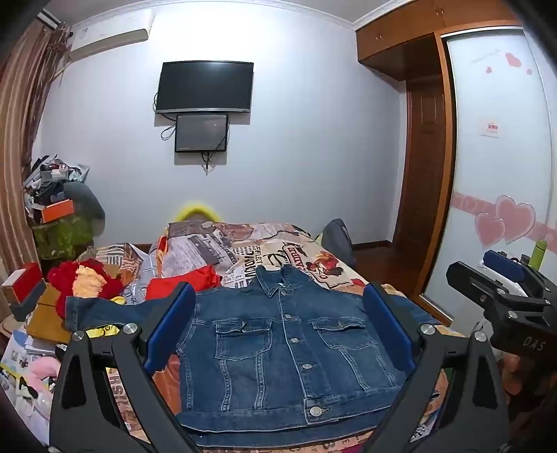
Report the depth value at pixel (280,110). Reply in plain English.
About 1.6 m.

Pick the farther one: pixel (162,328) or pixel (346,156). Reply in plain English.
That would be pixel (346,156).

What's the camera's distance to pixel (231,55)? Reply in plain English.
It's roughly 1.3 m from the lens.

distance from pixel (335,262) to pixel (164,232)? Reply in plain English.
Estimated: 0.8 m.

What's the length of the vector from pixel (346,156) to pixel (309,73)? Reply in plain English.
Looks like 0.9 m.

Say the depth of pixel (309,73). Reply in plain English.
1.5 m from the camera.

